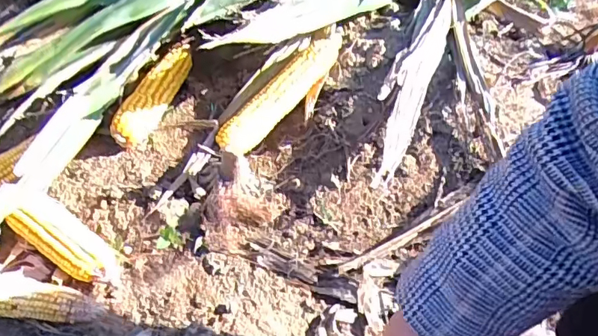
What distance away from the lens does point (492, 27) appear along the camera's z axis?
0.947 meters

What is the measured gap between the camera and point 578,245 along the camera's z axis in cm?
28.8

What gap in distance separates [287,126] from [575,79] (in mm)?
481

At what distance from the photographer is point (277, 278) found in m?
0.589

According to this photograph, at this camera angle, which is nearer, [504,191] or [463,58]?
[504,191]

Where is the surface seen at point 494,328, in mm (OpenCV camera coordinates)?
(129, 106, 334)

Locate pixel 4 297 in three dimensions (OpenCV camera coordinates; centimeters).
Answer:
(-29.6, 13.1, 51.0)

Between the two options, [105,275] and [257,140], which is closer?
[105,275]

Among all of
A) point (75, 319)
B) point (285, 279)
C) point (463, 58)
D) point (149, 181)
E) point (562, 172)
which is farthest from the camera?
point (463, 58)

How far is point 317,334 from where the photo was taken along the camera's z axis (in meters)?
0.545

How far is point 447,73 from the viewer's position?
75.5cm

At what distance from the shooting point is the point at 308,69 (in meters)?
0.717

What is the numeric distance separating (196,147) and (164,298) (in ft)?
0.676

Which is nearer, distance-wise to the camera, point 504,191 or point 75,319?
point 504,191

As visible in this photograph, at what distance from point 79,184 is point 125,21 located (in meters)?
0.228

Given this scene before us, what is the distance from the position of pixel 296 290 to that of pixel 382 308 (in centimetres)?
9.9

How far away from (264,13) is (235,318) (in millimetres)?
419

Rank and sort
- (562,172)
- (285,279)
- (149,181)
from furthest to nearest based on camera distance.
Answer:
(149,181) > (285,279) > (562,172)

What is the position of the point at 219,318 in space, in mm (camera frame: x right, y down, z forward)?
(-87, 164, 552)

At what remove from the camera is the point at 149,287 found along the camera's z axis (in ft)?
1.888

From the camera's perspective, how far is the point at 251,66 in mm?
779

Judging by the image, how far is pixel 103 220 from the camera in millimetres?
628

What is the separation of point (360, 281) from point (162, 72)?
1.330ft
